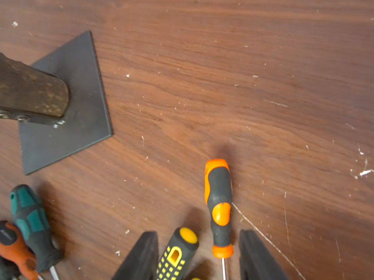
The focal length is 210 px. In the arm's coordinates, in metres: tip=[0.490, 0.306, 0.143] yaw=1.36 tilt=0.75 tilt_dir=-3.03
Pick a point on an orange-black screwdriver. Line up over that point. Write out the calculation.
Orange-black screwdriver: at (219, 205)
Spot straight below the gripper: (226, 212)
Gap right in the image ~ -0.005 m
Gap up in the image ~ 0.006 m
Image right, in the arm's axes = (cos(yaw), sin(yaw)) = (cos(1.36), sin(1.36)) = (0.209, 0.978)
Image up, in the arm's axes = (-sin(yaw), cos(yaw)) = (-0.978, 0.209)
Move = gap right * image right + gap up * image up = -0.005 * (0.209, 0.978) + 0.006 * (-0.978, 0.209) = (-0.007, -0.004) m
Target = tip + move = (0.490, 0.306) + (-0.007, -0.004) = (0.483, 0.302) m
Length of the move = sqrt((-0.007)**2 + (-0.004)**2) = 0.008 m
Lined up before the move (within 0.02 m)? 0.008 < 0.02, so yes
